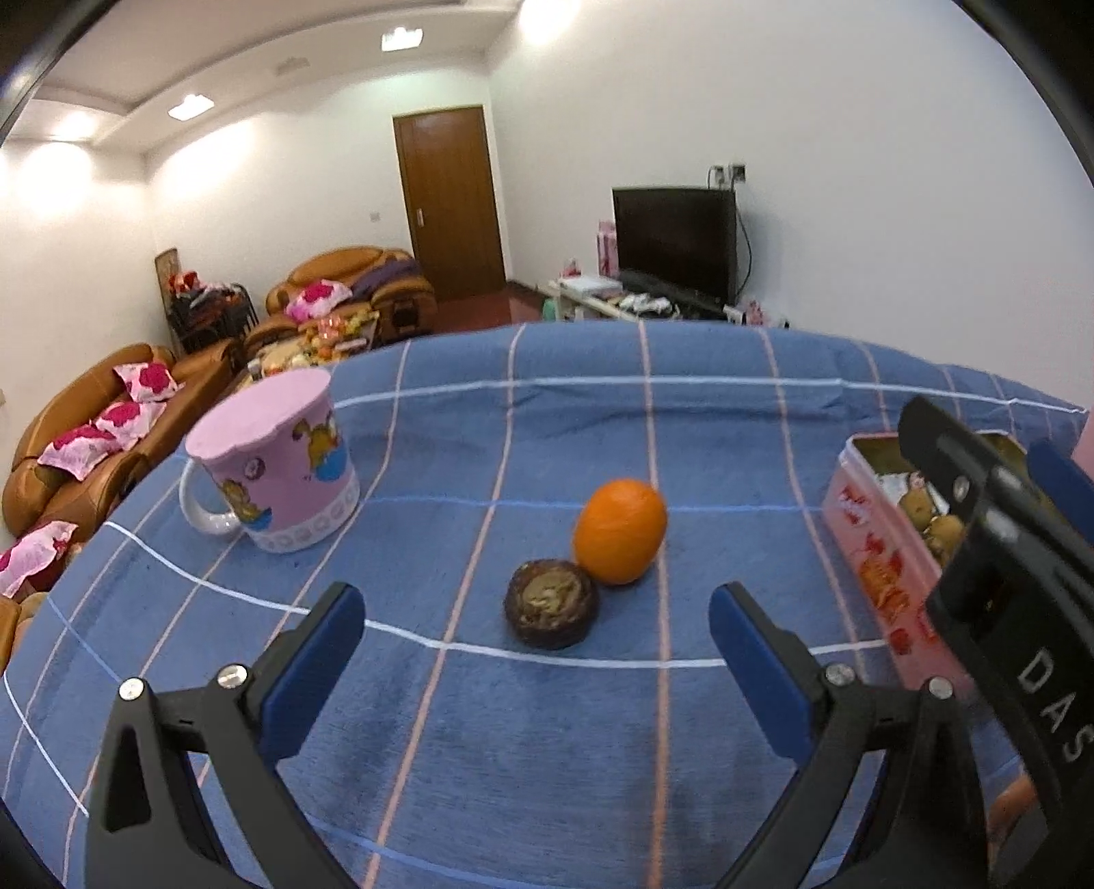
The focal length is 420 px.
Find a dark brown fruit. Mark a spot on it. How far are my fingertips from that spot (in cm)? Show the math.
Where the fingertips would meet: at (534, 577), depth ≈ 13.1 cm
Dark brown fruit: at (552, 603), depth ≈ 15.4 cm
Ahead = object depth - fingertip depth = 15.4 - 13.1 = 2.3 cm
Right of the fingertips ≈ 0.7 cm
Down from the fingertips ≈ 1.7 cm
Total distance = sqrt(ahead^2 + right^2 + down^2) = sqrt(2.3^2 + 0.7^2 + 1.7^2) = 2.9 cm
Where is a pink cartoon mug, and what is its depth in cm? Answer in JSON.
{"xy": [279, 465], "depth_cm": 19.3}
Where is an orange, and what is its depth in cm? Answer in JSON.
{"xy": [619, 533], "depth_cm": 16.4}
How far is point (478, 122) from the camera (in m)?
3.099
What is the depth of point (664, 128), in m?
1.384
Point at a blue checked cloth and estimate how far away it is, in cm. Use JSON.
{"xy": [547, 751], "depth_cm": 12.4}
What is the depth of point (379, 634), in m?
0.169
